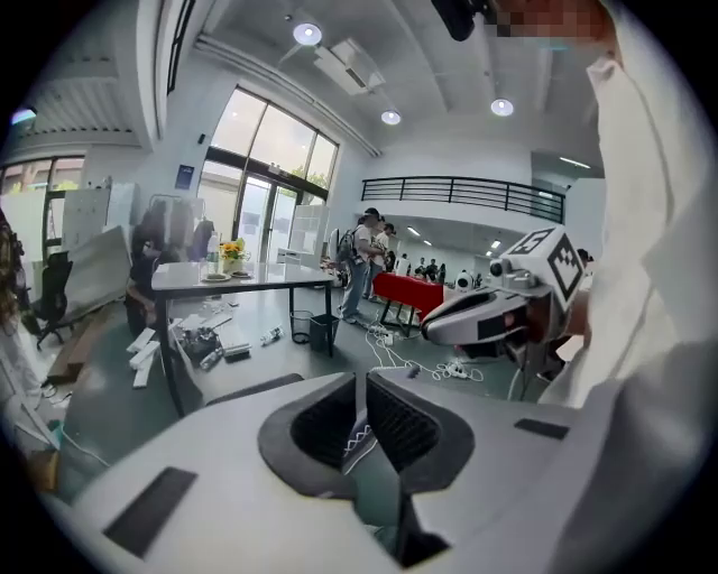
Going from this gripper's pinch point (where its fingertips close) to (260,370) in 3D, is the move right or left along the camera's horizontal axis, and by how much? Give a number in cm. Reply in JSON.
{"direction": "left", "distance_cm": 79.8}

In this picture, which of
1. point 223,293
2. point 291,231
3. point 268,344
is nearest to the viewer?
point 223,293

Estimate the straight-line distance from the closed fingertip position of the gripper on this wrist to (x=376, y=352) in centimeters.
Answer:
174.6

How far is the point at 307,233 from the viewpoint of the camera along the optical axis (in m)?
3.92

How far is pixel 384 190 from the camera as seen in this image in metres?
5.38

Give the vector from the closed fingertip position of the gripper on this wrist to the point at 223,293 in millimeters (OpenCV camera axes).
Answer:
(-662, -31, 562)

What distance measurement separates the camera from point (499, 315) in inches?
5.01

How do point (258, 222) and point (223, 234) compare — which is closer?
point (223, 234)

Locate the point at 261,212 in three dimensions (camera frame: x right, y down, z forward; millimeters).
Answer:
(-2544, -1941, 3738)

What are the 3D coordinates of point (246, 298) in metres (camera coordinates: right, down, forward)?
(-1.843, 0.166, 2.394)

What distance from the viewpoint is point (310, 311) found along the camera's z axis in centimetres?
255.5

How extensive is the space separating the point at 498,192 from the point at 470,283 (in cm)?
314.0

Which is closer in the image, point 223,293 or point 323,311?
point 223,293

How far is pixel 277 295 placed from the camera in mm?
2862

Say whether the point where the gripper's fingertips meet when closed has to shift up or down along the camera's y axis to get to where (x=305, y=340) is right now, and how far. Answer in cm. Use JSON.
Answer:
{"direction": "down", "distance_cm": 48.3}

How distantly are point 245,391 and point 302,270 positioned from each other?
3.342 feet

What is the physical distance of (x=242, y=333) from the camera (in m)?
1.39

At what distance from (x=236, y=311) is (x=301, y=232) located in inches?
108.19

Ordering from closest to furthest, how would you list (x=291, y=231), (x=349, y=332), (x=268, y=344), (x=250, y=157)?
(x=268, y=344) < (x=349, y=332) < (x=250, y=157) < (x=291, y=231)

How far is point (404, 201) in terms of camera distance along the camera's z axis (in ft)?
16.00

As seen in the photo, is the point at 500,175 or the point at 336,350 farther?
the point at 500,175

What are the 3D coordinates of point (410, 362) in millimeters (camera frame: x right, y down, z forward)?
(495, 766, 1624)

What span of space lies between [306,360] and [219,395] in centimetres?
74.8

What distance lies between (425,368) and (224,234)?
461.1cm

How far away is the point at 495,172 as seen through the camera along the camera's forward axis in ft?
10.94

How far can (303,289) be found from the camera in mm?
3564

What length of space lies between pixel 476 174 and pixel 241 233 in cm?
637.3
